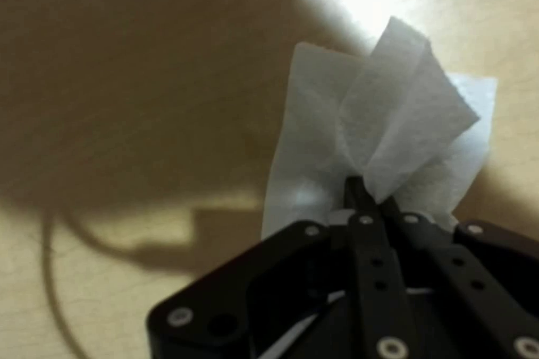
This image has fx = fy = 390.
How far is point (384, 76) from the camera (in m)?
0.158
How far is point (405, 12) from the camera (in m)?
0.167
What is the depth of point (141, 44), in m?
0.179
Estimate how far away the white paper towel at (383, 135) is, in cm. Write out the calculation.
True size: about 8.8 cm
Opposite edges: (283, 121), (487, 150)
Size in pixels = sqrt((487 - 283)^2 + (150 - 121)^2) = 206 px
Depth = focal length * true size / size in pixels = 390 * 8.8 / 206 = 16.7 cm
